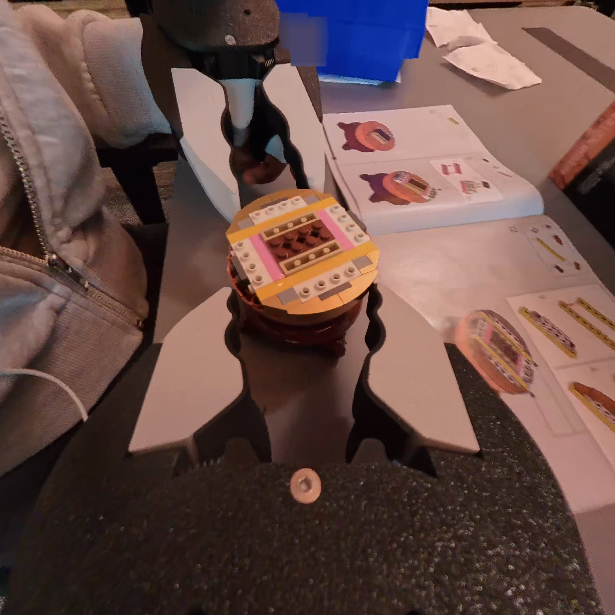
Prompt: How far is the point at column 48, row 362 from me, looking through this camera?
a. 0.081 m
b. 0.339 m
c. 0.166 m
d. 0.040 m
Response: c. 0.166 m

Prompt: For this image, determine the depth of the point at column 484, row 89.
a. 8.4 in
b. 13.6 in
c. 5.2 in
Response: b. 13.6 in

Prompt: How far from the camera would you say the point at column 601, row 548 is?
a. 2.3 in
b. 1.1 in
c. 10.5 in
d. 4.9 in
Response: d. 4.9 in

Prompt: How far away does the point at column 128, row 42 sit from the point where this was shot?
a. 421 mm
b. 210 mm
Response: b. 210 mm

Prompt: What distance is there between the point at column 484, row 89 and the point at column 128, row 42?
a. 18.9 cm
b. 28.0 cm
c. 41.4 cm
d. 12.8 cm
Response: c. 41.4 cm

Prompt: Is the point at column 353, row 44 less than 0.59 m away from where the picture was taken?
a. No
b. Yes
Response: b. Yes

